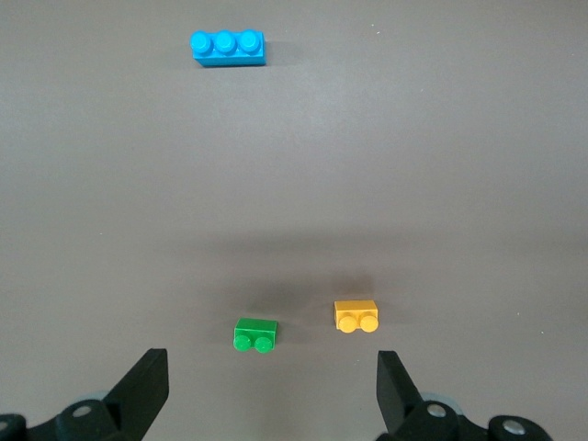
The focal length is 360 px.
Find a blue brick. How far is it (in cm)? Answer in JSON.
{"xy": [227, 46], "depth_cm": 45.7}
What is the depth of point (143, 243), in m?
0.556
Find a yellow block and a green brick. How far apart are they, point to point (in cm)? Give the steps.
Yellow block: pixel (356, 315), depth ≈ 53.0 cm
Green brick: pixel (255, 334), depth ≈ 53.6 cm
Offset across the image ≈ 15.3 cm
Depth offset = 53.6 - 53.0 = 0.6 cm
Straight-line distance = sqrt(offset across the image^2 + depth offset^2) = sqrt(15.3^2 + 0.6^2) = 15.3 cm
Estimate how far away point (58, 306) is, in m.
0.578
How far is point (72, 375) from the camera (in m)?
0.601
